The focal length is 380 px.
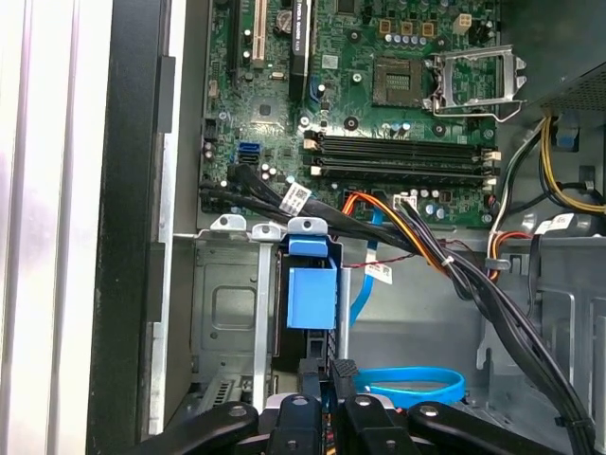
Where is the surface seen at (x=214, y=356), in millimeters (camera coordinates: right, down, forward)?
(-71, 103, 310)

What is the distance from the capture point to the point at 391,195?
0.30m

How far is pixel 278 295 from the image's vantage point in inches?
6.61

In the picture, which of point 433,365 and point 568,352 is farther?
point 433,365

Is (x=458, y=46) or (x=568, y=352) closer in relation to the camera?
(x=568, y=352)

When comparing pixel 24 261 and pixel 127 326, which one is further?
pixel 24 261

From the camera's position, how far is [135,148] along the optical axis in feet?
0.48

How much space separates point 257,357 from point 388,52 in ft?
0.89

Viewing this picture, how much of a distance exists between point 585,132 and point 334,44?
0.778 ft

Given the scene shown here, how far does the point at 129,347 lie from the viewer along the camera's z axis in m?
0.14

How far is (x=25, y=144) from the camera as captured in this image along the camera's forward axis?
31.4 cm

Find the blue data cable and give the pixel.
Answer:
(417, 384)

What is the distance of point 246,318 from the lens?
1.030 ft

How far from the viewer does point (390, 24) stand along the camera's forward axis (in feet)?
1.03

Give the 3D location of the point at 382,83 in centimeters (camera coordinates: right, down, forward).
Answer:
(6.8, -12.3, 31.2)

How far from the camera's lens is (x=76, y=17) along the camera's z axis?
321 mm

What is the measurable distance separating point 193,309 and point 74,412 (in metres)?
0.13

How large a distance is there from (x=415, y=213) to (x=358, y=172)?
0.05 meters
